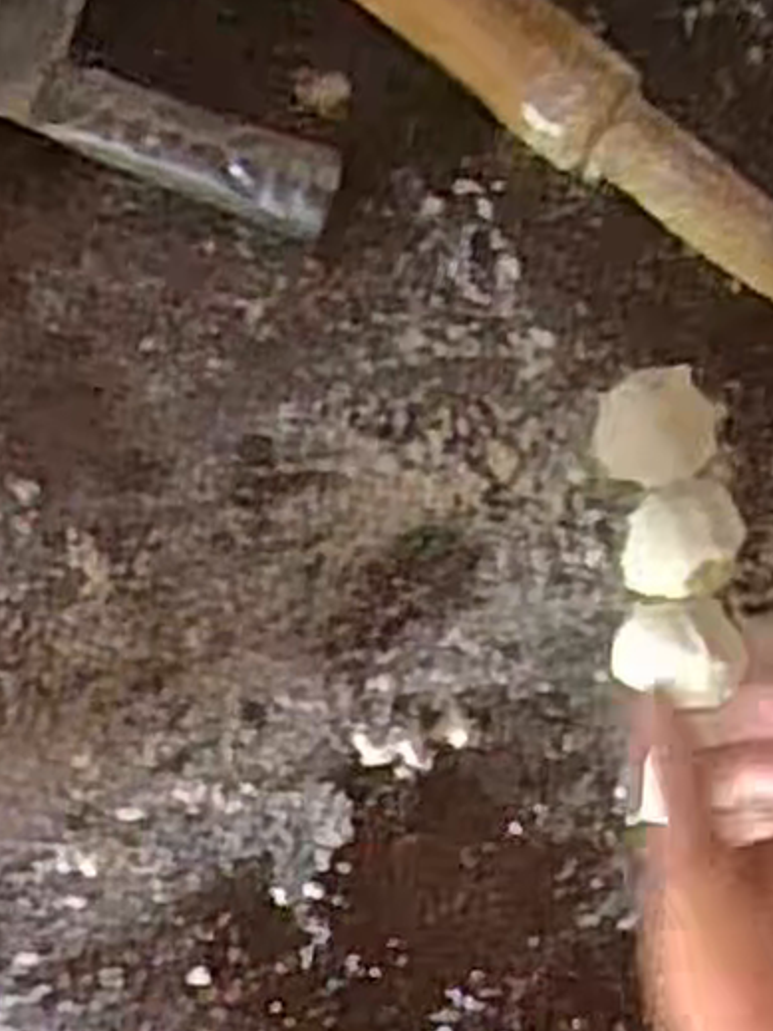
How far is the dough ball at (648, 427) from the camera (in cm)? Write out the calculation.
Endpoints: (592, 428), (721, 427)
Actual size ≈ 4.6 cm
Size in the image = √((721 - 592)² + (428 - 427)²) = 129 px
Focal length ≈ 1550 px
Distance = focal length × actual size / size in the image = 1550 × 4.6 / 129 = 55.3 cm
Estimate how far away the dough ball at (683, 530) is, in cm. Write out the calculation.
Endpoints: (624, 536), (745, 536)
Actual size ≈ 4.3 cm
Size in the image = 745 - 624 = 121 px
Distance = focal length × actual size / size in the image = 1550 × 4.3 / 121 = 55.1 cm
